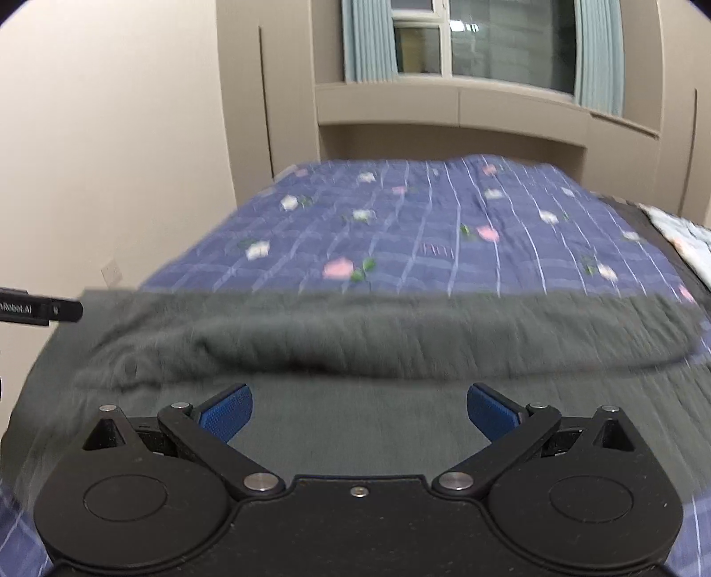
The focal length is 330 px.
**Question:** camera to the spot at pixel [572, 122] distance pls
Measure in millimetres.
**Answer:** 1147 mm

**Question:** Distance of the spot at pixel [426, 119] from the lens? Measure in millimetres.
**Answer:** 1342 mm

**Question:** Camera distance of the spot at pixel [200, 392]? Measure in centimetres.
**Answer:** 26.7 cm

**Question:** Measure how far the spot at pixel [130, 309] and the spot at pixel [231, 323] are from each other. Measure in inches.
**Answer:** 7.2 in

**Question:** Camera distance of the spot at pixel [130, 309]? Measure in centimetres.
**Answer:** 34.2 cm

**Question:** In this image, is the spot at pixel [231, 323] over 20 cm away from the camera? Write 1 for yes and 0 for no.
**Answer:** 1

